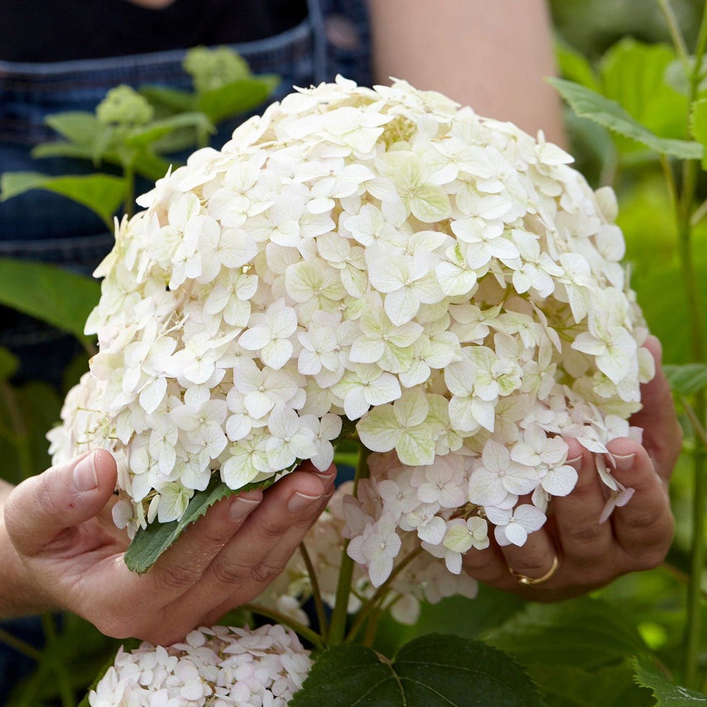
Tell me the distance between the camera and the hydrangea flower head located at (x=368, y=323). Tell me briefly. About 48.4 cm.
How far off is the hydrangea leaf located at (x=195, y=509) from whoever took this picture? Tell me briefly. 48.2 cm from the camera.
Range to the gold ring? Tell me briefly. I'd estimate 58.9 cm.
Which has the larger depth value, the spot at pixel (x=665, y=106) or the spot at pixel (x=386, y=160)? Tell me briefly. The spot at pixel (x=665, y=106) is further.
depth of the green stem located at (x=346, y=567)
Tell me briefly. That's 55.2 cm.
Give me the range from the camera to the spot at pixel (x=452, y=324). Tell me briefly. It's 49.9 cm away.
